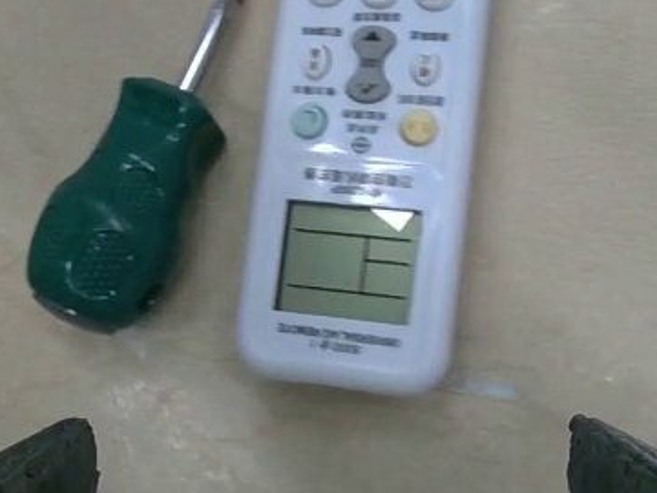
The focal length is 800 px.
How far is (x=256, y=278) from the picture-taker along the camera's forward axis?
0.18m

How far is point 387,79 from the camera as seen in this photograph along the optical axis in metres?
0.18

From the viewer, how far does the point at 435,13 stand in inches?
7.10

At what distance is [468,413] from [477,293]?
0.03 m

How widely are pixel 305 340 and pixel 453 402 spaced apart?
40 millimetres

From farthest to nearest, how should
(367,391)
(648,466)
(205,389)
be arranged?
1. (205,389)
2. (367,391)
3. (648,466)

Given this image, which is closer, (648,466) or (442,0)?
(648,466)

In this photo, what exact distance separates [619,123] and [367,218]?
65 millimetres

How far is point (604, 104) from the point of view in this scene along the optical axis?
19.0 cm

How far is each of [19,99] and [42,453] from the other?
0.13 m

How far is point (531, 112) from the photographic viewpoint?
194mm

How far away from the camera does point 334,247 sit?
0.586 ft

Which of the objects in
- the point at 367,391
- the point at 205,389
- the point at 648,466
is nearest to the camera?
the point at 648,466

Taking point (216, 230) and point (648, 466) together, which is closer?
point (648, 466)

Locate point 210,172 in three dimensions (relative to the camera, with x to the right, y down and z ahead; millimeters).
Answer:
(-30, -19, 208)

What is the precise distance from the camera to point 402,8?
0.597 feet

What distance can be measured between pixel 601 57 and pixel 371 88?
5.8 centimetres

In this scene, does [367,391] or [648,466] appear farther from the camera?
[367,391]

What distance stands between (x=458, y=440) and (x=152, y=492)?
0.260 feet

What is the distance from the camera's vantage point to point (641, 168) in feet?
0.61

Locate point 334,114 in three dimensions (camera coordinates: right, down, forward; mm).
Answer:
(2, -30, 181)

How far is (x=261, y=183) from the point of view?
0.601 ft

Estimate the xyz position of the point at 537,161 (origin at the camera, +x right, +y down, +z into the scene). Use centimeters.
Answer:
(5.0, -2.0, 19.2)
